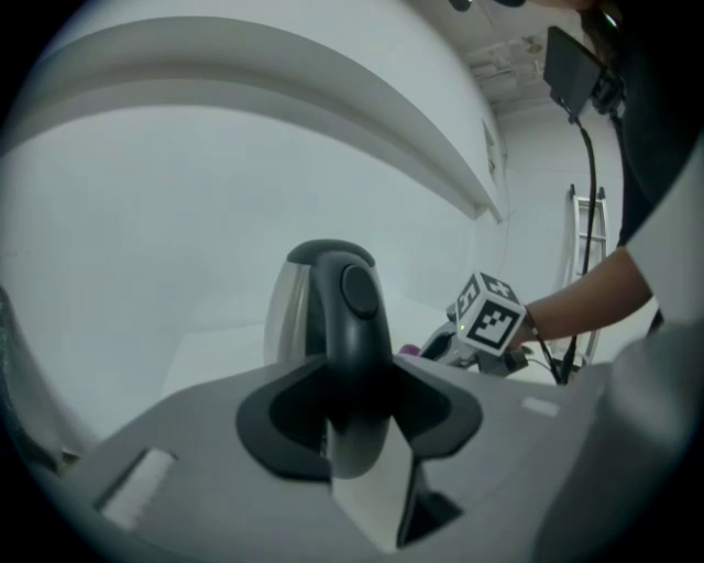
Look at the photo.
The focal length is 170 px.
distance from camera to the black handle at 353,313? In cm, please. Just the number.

9.5

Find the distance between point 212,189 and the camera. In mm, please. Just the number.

265

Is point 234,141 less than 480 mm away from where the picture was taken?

yes

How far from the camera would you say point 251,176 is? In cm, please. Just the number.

29.7

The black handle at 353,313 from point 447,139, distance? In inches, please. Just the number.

25.9

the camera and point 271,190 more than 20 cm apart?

yes

